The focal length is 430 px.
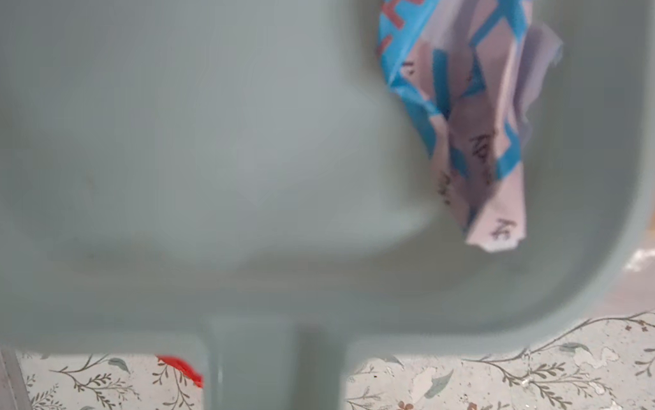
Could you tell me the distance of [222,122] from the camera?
76 millimetres

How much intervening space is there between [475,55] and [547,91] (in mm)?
15

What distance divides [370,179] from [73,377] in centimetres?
46.8

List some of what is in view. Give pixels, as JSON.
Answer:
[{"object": "pale blue dustpan", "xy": [150, 115]}]

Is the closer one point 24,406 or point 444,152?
point 444,152

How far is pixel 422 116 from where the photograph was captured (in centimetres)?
8.7

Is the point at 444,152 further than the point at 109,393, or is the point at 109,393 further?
the point at 109,393

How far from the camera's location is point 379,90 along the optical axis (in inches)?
3.39

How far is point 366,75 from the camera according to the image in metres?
0.085

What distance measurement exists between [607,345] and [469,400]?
11.1cm

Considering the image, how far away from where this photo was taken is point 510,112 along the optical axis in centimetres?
8.7

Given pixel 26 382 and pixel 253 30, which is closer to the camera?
pixel 253 30

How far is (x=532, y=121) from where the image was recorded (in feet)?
0.297

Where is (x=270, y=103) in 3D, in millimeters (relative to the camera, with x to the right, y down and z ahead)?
(-11, -16, 78)

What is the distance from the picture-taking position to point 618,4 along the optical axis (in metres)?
0.084

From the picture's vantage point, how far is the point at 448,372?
0.375 meters

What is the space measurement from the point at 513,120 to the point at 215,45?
0.181ft

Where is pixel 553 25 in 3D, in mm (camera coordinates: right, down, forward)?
(41, -30, 92)
